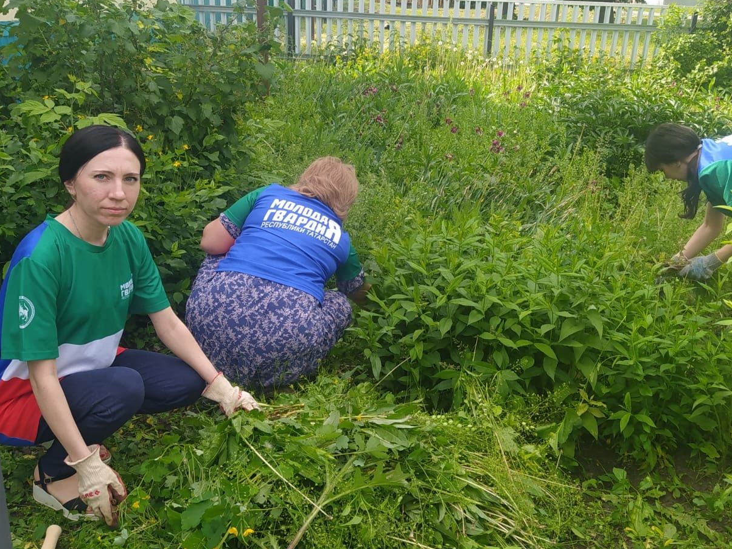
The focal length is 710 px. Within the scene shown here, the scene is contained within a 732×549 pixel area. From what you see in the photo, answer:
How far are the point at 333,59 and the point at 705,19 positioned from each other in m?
7.21

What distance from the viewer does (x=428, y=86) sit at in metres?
7.40

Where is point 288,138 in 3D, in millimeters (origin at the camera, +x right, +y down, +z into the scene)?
(-577, -1014, 5281)

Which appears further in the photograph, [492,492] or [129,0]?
[129,0]

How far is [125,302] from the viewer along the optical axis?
2.49 meters

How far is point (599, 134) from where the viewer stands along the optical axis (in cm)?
583

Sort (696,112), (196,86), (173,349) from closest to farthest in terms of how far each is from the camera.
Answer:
(173,349), (196,86), (696,112)

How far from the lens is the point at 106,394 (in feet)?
7.68

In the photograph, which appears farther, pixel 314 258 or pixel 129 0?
pixel 129 0

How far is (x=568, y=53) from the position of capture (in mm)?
10021

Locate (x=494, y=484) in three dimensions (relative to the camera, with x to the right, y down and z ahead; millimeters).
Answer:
(427, 697, 2336)

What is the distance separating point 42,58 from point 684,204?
12.2 ft

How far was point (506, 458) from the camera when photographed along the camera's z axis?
2.46m

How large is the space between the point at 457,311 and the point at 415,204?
1.49 m

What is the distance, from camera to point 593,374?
2.74 metres

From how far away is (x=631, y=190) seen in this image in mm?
4500

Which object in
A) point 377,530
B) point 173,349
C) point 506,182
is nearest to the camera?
point 377,530

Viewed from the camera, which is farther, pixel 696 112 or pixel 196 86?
pixel 696 112

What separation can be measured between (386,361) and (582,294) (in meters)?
0.90

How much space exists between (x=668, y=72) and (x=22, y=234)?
8788 millimetres

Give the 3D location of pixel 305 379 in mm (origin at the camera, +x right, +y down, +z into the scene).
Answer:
(-264, 458, 3108)

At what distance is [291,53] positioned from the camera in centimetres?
1014

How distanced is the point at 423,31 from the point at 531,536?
10.5 metres
